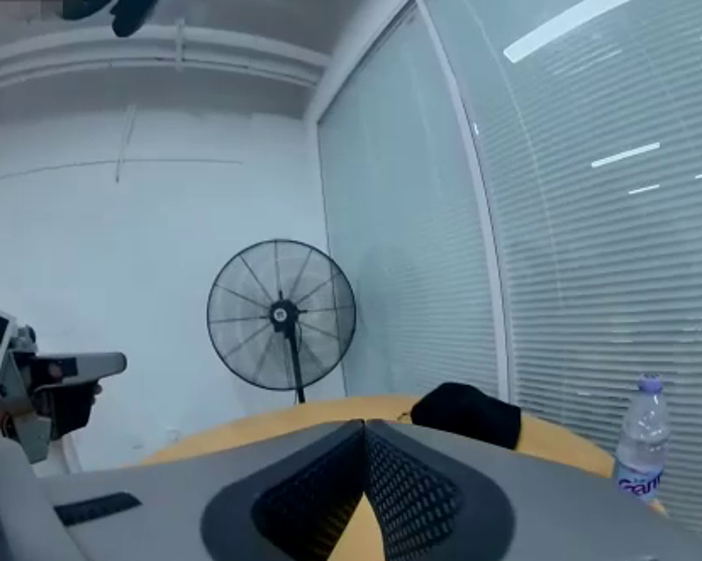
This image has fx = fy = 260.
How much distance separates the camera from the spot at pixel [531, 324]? Around 55.5 cm
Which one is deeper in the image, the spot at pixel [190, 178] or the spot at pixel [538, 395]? The spot at pixel [190, 178]
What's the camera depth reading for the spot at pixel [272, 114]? Around 162.7 cm
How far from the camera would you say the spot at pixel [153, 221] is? Around 124.3 cm
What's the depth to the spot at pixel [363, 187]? Around 116.3 cm
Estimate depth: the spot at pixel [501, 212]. Around 61.3 cm
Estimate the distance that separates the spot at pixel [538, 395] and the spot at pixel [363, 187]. Around 106.2 cm
